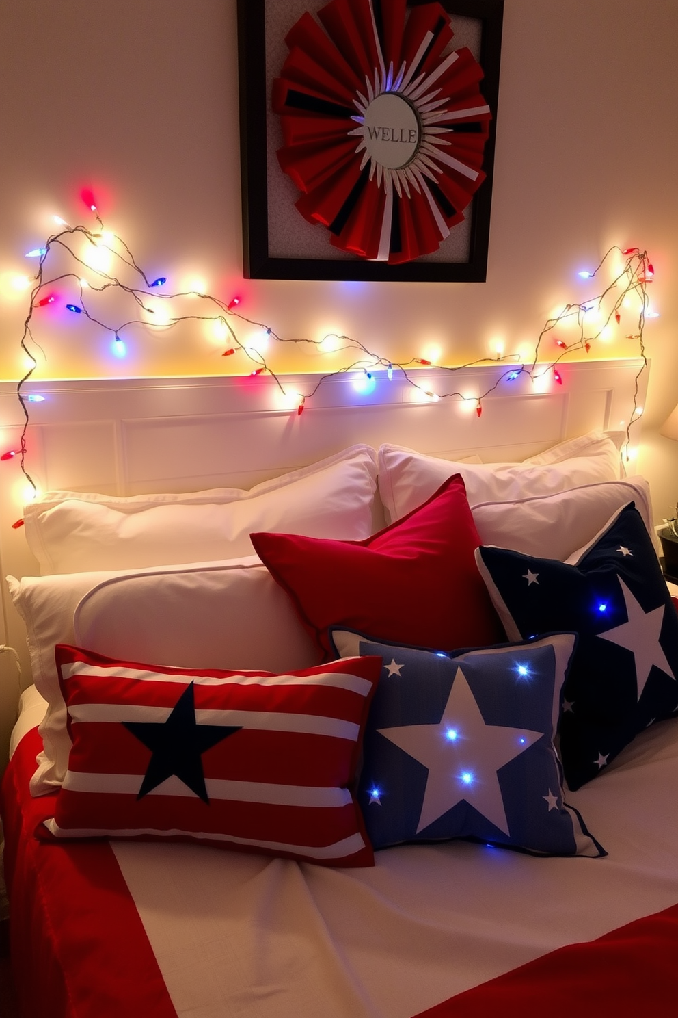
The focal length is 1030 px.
Does the white star on blue pillow seen at x=467, y=747 measure less than 0.18 meters from side to side? True or false?
=> False
Does the round center medallion measure less than 0.11 meters from side to side? True or false?
=> False
What is the length of the white pillow seen at x=204, y=518 at its widest or tallest, whichever is longer? Use a full sentence.
=> Along its longest axis, the white pillow seen at x=204, y=518 measures 0.71 meters.
How long is the red and white striped pillow seen at x=216, y=755, as best you can tell? Use a full sentence.
=> The actual length of the red and white striped pillow seen at x=216, y=755 is close to 0.44 meters.
Of the round center medallion and the white star on blue pillow seen at x=467, y=747, which is a longer way from the camera? Use a full sentence.
=> Of the pair the round center medallion and the white star on blue pillow seen at x=467, y=747, the one farther out is the round center medallion.
For my depth test, please say which of the red and white striped pillow seen at x=216, y=755 and the white pillow seen at x=204, y=518 is the farther object. Use a full sentence.
=> As for the red and white striped pillow seen at x=216, y=755 and the white pillow seen at x=204, y=518, the farther away is the white pillow.
